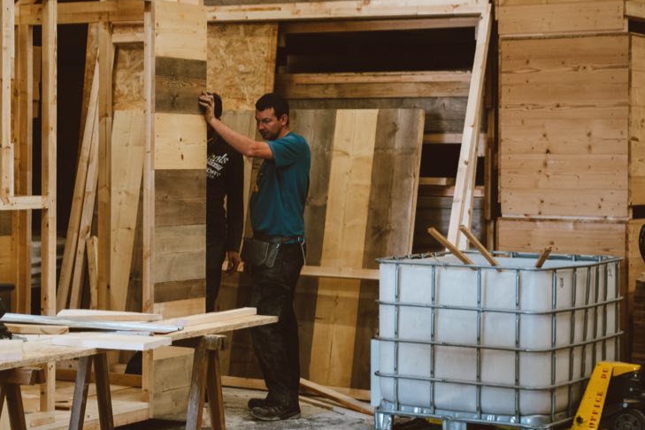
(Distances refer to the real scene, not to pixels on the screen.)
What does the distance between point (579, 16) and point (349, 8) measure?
1924 mm

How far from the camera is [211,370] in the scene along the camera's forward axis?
6.63m

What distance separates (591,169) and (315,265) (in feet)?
7.44

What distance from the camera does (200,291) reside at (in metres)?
9.34

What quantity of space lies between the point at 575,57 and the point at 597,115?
46 cm

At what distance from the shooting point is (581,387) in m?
9.18

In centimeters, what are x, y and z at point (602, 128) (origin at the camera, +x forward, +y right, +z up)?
(1009, 204, 63)

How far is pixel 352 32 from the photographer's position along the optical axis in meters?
12.0

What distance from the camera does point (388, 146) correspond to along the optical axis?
10838 millimetres

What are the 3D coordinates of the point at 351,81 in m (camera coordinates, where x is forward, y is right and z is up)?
(11.41, 0.24, 1.11)

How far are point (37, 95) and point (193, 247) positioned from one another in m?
4.98

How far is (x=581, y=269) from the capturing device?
29.1 ft

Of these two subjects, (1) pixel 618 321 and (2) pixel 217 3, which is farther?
(2) pixel 217 3

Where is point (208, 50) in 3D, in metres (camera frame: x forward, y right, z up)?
(11.71, -0.98, 1.41)

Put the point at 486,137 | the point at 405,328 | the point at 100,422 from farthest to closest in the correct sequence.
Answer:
the point at 486,137, the point at 405,328, the point at 100,422

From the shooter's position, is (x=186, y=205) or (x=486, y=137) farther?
(x=486, y=137)

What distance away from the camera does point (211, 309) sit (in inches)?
414

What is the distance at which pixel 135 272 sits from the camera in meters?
10.7

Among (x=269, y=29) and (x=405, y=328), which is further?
(x=269, y=29)

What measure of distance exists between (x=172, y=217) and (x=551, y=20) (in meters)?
3.32

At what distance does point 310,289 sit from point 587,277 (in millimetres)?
2621

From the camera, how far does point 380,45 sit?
13114mm

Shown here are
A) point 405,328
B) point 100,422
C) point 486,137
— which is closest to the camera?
point 100,422
